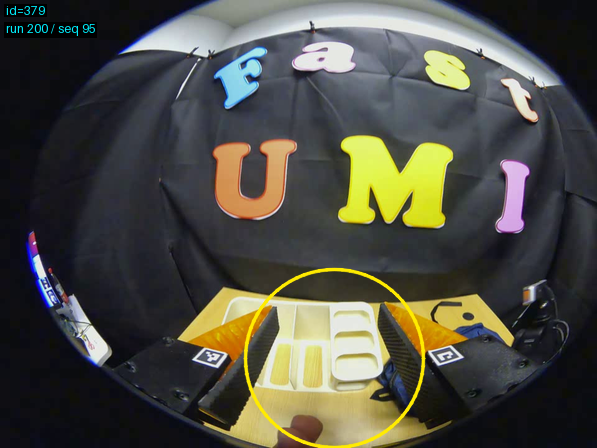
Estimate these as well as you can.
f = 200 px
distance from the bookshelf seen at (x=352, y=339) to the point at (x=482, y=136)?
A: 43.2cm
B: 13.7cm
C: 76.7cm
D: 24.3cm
C
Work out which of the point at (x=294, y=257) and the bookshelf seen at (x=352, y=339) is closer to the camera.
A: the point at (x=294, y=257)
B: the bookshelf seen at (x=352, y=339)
B
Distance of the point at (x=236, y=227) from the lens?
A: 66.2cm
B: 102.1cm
A
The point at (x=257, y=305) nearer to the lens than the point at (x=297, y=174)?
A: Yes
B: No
A
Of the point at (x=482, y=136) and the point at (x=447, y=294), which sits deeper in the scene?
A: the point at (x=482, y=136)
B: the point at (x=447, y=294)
B
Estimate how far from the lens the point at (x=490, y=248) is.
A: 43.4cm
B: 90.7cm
A
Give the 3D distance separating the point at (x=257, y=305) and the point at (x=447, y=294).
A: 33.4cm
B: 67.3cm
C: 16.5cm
B
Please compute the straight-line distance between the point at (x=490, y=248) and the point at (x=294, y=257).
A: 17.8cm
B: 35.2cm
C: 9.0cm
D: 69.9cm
D
